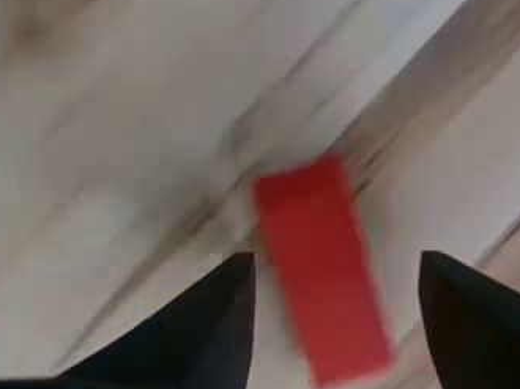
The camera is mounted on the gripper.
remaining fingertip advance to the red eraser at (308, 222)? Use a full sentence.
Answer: For the fingertips to be even with the red eraser at (308, 222), the arm must advance 0.8 cm.
